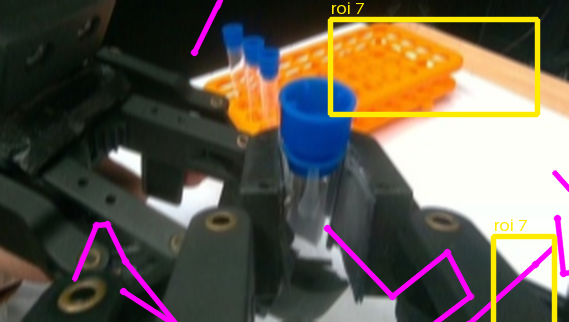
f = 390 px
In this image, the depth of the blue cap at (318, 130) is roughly 7.3 centimeters.
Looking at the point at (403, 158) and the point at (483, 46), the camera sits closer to the point at (403, 158).
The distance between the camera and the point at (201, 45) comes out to 106.3 centimeters.
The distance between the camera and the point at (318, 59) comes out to 40.5 centimeters.
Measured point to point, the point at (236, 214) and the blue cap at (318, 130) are 2.2 centimeters apart.
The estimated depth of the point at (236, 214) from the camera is 7.1 centimeters.
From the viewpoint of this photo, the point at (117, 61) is 15.4 centimeters away.
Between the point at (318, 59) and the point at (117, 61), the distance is 28.0 centimeters.
